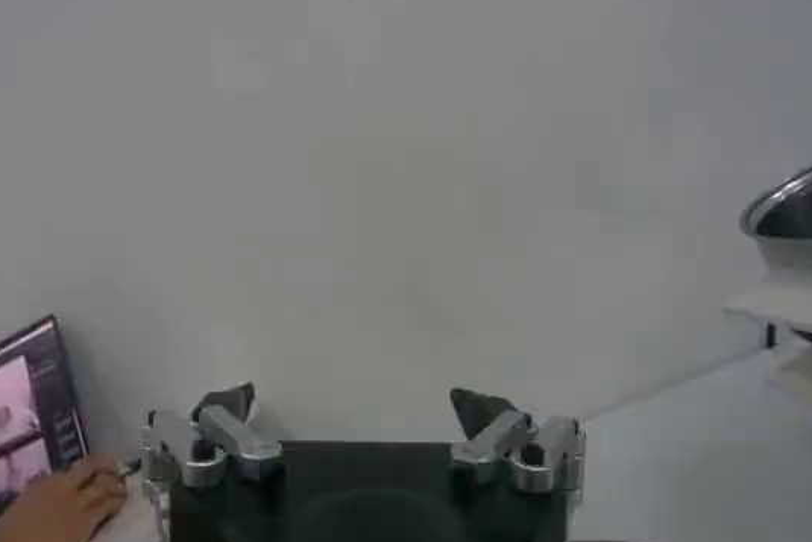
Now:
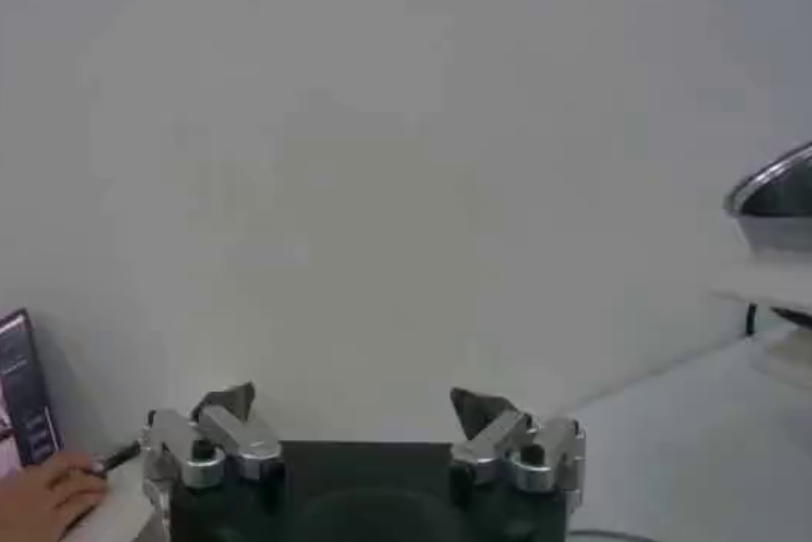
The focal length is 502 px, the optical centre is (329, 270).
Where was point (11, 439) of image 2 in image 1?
[41, 440]
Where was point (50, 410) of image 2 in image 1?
[78, 412]
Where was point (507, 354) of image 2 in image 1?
[524, 363]
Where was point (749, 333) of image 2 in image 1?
[769, 345]
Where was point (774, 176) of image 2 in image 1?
[790, 194]
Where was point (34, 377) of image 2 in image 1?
[62, 380]
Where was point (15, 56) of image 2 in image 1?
[48, 73]
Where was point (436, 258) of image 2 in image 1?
[453, 269]
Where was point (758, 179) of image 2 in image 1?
[774, 197]
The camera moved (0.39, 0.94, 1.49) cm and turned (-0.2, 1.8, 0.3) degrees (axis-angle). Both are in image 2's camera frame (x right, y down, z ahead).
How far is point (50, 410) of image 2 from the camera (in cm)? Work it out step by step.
Match in image 1: (78, 412)
Lens distortion: small
Without the rotation = (78, 412) rotated by (0.2, -1.8, -0.3) degrees = (59, 414)
Parallax in x = 59 − 50 = 9 px, too small to triangulate
Depth ≈ 67.8 cm
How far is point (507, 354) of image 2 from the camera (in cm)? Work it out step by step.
Match in image 1: (524, 363)
Lens distortion: small
Without the rotation = (524, 363) rotated by (0.2, -1.8, -0.3) degrees = (506, 359)
Parallax in y = 359 − 354 = 5 px, too small to triangulate
Depth ≈ 63.0 cm
